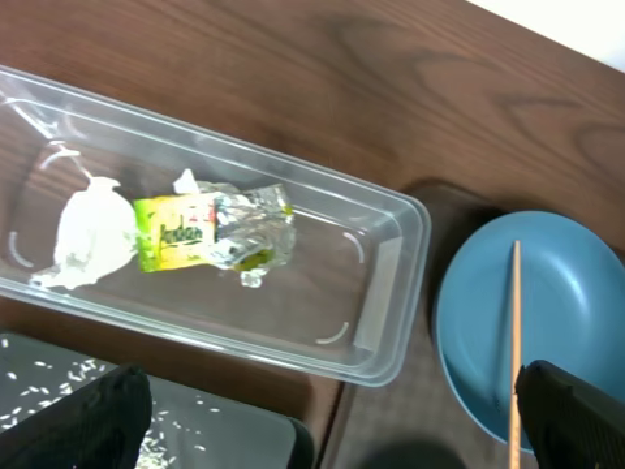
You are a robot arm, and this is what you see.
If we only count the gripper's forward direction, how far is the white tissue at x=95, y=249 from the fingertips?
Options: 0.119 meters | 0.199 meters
0.199 meters
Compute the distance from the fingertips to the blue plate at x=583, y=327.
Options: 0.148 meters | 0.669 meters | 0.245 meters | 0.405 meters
0.405 meters
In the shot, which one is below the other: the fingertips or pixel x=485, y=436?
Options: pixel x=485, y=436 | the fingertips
pixel x=485, y=436
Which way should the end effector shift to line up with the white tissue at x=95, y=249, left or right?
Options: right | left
left
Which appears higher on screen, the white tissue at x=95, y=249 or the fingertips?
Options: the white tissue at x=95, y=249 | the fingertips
the white tissue at x=95, y=249
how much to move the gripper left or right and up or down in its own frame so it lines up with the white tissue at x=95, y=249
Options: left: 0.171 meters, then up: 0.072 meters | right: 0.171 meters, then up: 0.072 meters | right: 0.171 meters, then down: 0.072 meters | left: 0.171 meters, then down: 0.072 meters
left: 0.171 meters, then down: 0.072 meters
